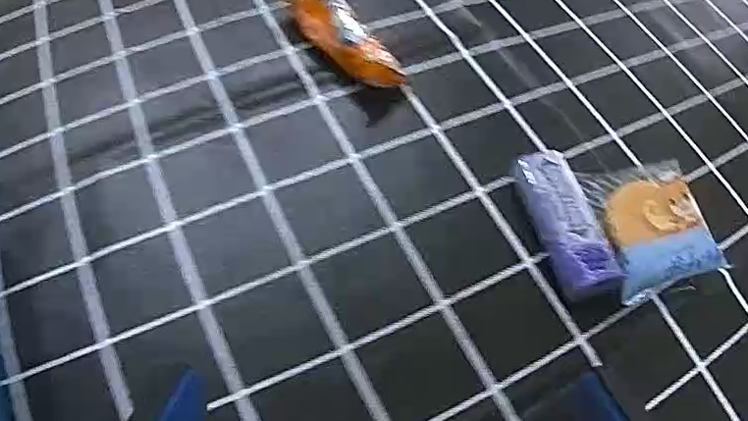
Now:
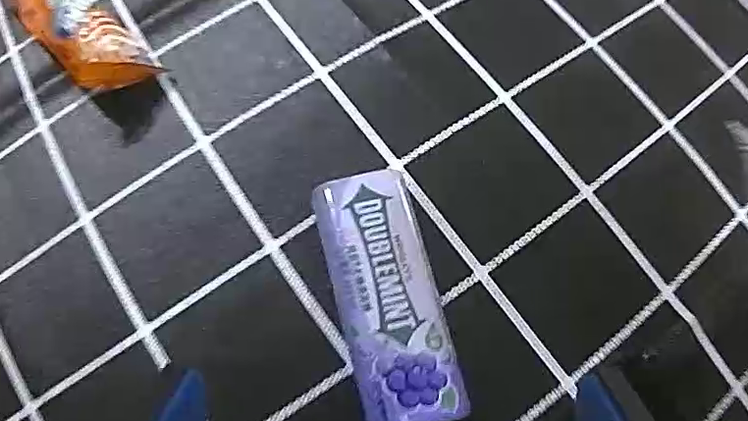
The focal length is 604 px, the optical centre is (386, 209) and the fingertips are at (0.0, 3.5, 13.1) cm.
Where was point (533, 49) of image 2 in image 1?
[632, 114]
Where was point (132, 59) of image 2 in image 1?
[393, 67]
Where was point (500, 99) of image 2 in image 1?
[611, 137]
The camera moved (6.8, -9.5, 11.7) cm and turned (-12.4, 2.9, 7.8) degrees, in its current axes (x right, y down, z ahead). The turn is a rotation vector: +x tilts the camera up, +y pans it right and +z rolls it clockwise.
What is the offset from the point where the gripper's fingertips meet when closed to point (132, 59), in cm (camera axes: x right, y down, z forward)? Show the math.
Same point in image 1: (393, 67)
Lens distortion: too large to triangulate
Depth: about 20.2 cm
Right of the camera: about -9.3 cm
Down from the camera: about -5.5 cm
Offset = (right, down, depth) - fingertips = (-9.3, -5.5, 20.2) - (0.0, 3.5, 13.1) = (-9.3, -9.0, 7.1) cm
Is that point where the fingertips would close? no
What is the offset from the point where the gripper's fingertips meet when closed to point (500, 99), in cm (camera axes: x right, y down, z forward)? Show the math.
Same point in image 1: (611, 137)
Lens distortion: small
Without the rotation = (611, 137) rotated by (12.4, -2.9, -7.8) degrees = (567, -28)
Parallax in y = -28 - 99 = -127 px
Pixels from centre = -28 - 209 = -237 px
Depth = (focal length * move down - pixels from centre * move ahead) / parallax = (604 * (-9.5) - (-237) * 11.7) / (-127) = (-5738 - (-2772.9)) / (-127) = -2965.1 / (-127) = 23.3 cm
Right of the camera: about 4.5 cm
Down from the camera: about -4.4 cm
Offset = (right, down, depth) - fingertips = (4.5, -4.4, 23.3) - (0.0, 3.5, 13.1) = (4.5, -7.9, 10.2) cm
Is that point where the fingertips would close? no
